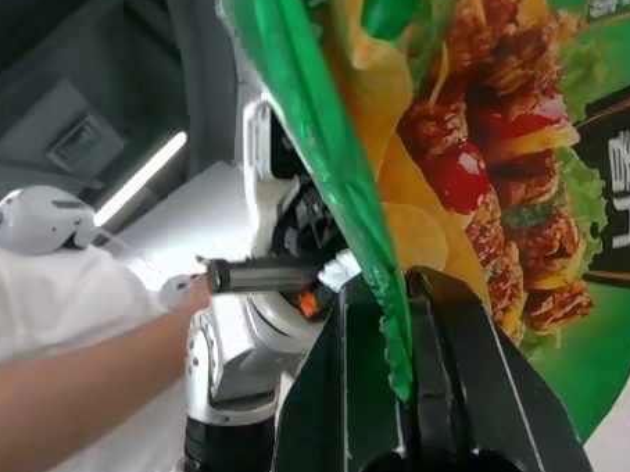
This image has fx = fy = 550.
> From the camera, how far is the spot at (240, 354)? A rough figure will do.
28 cm
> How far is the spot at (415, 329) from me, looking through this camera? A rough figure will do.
7 cm
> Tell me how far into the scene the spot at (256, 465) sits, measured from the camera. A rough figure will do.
33 cm
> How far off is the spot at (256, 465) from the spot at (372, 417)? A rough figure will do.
30 cm
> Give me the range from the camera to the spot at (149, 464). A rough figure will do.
63 cm
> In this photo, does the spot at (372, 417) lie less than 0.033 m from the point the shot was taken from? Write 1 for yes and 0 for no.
0
